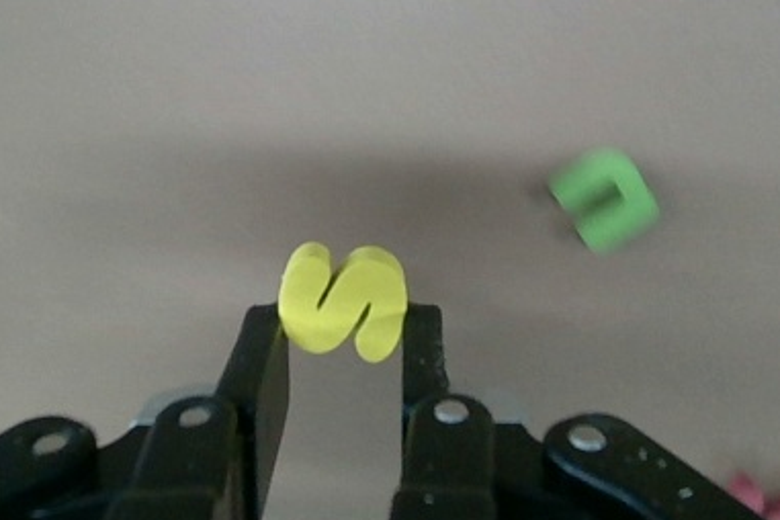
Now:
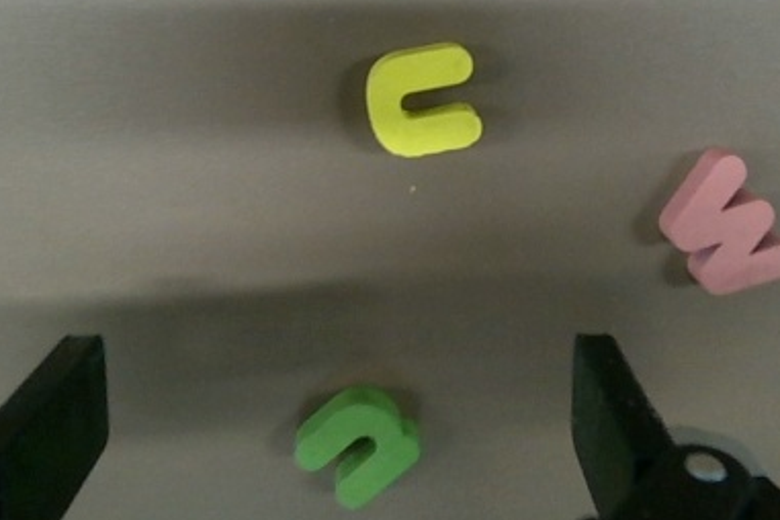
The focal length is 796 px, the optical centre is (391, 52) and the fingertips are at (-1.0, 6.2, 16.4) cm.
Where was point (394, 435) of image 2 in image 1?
[640, 187]
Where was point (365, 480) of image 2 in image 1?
[611, 224]
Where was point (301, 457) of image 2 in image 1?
[557, 192]
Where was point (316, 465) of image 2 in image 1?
[567, 201]
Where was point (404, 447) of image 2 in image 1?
[646, 202]
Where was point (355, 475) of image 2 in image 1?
[604, 218]
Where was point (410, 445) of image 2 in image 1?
[650, 201]
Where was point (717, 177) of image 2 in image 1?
out of view
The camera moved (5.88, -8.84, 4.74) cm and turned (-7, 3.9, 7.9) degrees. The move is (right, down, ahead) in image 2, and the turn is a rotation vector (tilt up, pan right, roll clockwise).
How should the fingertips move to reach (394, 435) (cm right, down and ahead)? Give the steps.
Match in image 1: (640, 187)
Lens distortion: small
Without the rotation = (640, 187) rotated by (7, -3.9, -7.9) degrees = (589, 57)
Disparity in y = 57 - 435 = -378 px
Pixels from centre = 57 - 52 = 5 px
Depth = (focal length * move down - pixels from centre * move ahead) / disparity = (796 * (-8.84) - 5 * 4.74) / (-378) = (-7036.64 - 23.7) / (-378) = -7060.34 / (-378) = 18.7 cm
Right of the camera = (x - centre x) * depth / focal length = (394 - 391) * 18.7 / 796 = 0.1 cm
Down from the camera = (y - centre y) * depth / focal length = (435 - 52) * 18.7 / 796 = 9.0 cm
From the fingertips = (right, down, depth) - fingertips = (0.1, 9.0, 18.7) - (-1.0, 6.2, 16.4) = (1.1, 2.8, 2.3) cm
Between the fingers? no
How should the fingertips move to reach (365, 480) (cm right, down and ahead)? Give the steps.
Match in image 1: (611, 224)
Lens distortion: small
Without the rotation = (611, 224) rotated by (7, -3.9, -7.9) degrees = (565, 96)
Disparity in y = 96 - 480 = -384 px
Pixels from centre = 96 - 52 = 44 px
Depth = (focal length * move down - pixels from centre * move ahead) / disparity = (796 * (-8.84) - 44 * 4.74) / (-384) = (-7036.64 - 208.56) / (-384) = -7245.2 / (-384) = 18.9 cm
Right of the camera = (x - centre x) * depth / focal length = (365 - 391) * 18.9 / 796 = -0.6 cm
Down from the camera = (y - centre y) * depth / focal length = (480 - 52) * 18.9 / 796 = 10.2 cm
From the fingertips = (right, down, depth) - fingertips = (-0.6, 10.2, 18.9) - (-1.0, 6.2, 16.4) = (0.4, 4.0, 2.5) cm
Between the fingers? no
